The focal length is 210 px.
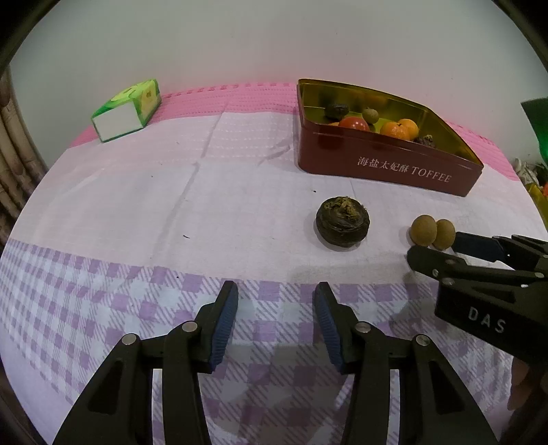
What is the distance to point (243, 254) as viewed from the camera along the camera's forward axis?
0.460 feet

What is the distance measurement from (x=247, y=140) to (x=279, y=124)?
0.056 meters

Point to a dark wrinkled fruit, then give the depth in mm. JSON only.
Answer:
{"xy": [342, 221], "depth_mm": 131}

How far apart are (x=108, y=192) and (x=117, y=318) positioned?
148 mm

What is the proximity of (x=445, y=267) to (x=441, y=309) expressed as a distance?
31 millimetres

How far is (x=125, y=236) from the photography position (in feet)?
0.481

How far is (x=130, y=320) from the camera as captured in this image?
0.350ft

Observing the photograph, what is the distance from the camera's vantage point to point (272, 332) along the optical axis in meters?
0.111

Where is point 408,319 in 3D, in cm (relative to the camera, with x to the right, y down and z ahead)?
(8.9, 5.9, 11.2)

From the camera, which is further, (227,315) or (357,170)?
(357,170)

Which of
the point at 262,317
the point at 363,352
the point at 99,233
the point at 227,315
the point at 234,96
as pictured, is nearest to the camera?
the point at 363,352

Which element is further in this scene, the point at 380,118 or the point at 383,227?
the point at 380,118

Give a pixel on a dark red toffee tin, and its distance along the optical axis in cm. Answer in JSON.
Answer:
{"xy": [387, 164], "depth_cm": 17.1}

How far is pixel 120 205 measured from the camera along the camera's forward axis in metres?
0.167

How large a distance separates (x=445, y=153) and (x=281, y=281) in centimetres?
19.8

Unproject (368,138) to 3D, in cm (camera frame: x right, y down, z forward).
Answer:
(7.8, -7.9, 15.4)

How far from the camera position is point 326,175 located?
19.0 centimetres

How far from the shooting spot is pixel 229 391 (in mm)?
90

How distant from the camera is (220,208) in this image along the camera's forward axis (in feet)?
0.536
